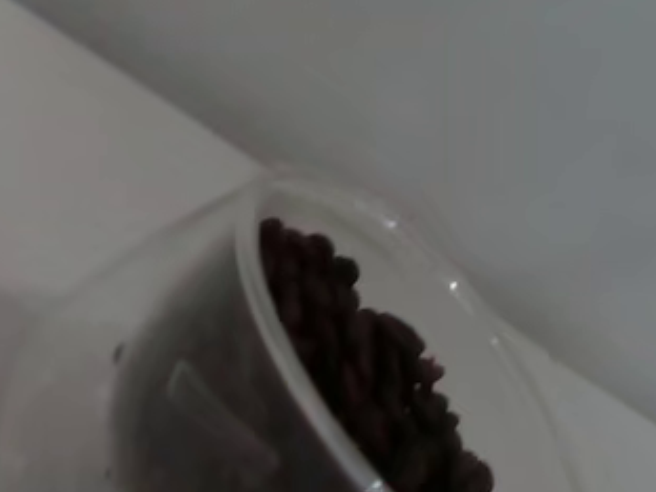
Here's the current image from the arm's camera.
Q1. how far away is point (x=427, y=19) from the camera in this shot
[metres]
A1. Roughly 0.420 metres.

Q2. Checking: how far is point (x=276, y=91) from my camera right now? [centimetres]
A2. Around 42.6 centimetres.

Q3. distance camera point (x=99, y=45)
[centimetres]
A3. The camera is 39.3 centimetres from point (x=99, y=45).

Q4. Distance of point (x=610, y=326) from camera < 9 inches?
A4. No

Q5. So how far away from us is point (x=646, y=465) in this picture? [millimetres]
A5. 546 millimetres from the camera.

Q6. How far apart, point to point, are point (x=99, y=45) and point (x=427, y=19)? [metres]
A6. Just about 0.106 metres.

